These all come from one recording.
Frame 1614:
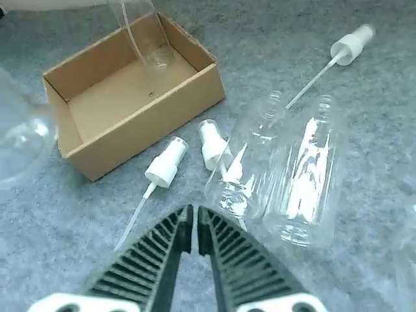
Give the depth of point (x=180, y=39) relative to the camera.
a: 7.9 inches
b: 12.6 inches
b: 12.6 inches
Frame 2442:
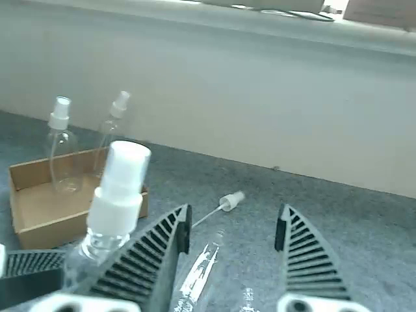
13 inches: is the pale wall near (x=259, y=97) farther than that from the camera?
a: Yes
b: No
a: Yes
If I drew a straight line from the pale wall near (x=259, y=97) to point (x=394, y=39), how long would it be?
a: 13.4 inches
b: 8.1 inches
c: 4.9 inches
b: 8.1 inches
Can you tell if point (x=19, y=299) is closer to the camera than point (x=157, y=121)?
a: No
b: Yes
b: Yes
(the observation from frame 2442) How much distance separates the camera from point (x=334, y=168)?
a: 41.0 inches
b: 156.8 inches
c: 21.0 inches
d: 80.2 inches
c: 21.0 inches
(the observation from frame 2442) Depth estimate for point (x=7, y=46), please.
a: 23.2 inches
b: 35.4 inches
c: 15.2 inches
a: 23.2 inches
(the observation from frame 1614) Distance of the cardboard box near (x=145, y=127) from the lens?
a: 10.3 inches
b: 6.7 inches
a: 10.3 inches
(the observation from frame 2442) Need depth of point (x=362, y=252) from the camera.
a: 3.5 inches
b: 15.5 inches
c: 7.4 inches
b: 15.5 inches
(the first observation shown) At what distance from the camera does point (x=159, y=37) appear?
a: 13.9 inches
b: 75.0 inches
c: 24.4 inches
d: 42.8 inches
a: 13.9 inches
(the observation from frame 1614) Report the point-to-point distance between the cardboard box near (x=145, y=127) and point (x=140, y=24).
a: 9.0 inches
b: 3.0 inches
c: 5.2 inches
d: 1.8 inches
c: 5.2 inches
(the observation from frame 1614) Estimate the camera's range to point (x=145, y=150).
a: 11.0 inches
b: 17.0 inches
a: 11.0 inches
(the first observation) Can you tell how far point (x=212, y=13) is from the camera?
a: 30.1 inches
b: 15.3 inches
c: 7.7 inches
b: 15.3 inches
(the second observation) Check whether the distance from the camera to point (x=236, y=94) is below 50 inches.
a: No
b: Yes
b: Yes
